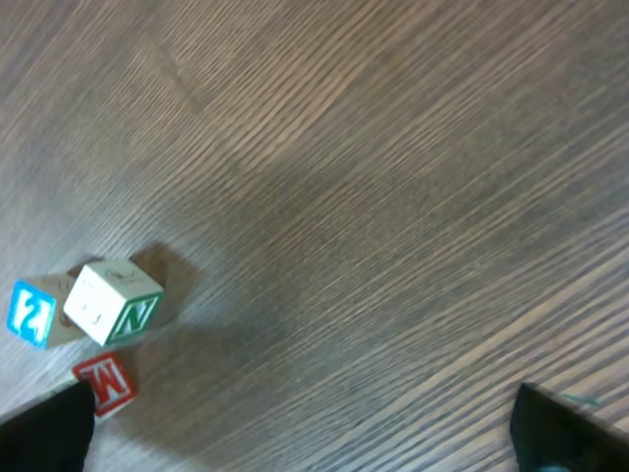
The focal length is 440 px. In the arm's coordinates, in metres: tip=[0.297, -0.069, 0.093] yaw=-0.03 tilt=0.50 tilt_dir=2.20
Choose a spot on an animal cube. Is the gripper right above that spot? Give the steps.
Animal cube: pixel (115, 296)
Going straight down, the gripper lands at: (378, 312)
Gap right in the picture ≈ -0.118 m
Gap up in the picture ≈ 0.004 m
Picture right, in the arm's axes = (cos(yaw), sin(yaw)) = (cos(-0.03), sin(-0.03)) = (1.000, -0.030)
Picture up, in the arm's axes = (-sin(yaw), cos(yaw)) = (0.030, 1.000)
Move = gap right * picture right + gap up * picture up = -0.118 * (1.000, -0.030) + 0.004 * (0.030, 1.000) = (-0.118, 0.008) m
Goal = tip + move = (0.297, -0.069) + (-0.118, 0.008) = (0.179, -0.061) m
Length of the move = sqrt((-0.118)^2 + 0.008^2) = 0.118 m
Lined up (within 0.02 m)? 0.118 >= 0.02, so no
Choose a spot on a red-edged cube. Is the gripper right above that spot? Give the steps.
Red-edged cube: pixel (100, 371)
Going straight down, the gripper lands at: (378, 312)
Gap right in the picture ≈ -0.149 m
Gap up in the picture ≈ -0.041 m
Picture right, in the arm's axes = (cos(yaw), sin(yaw)) = (cos(-0.03), sin(-0.03)) = (1.000, -0.030)
Picture up, in the arm's axes = (-sin(yaw), cos(yaw)) = (0.030, 1.000)
Move = gap right * picture right + gap up * picture up = -0.149 * (1.000, -0.030) + (-0.041) * (0.030, 1.000) = (-0.150, -0.037) m
Goal = tip + move = (0.297, -0.069) + (-0.150, -0.037) = (0.147, -0.106) m
Length of the move = sqrt((-0.150)^2 + (-0.037)^2) = 0.154 m
Lined up (within 0.02 m)? 0.154 >= 0.02, so no
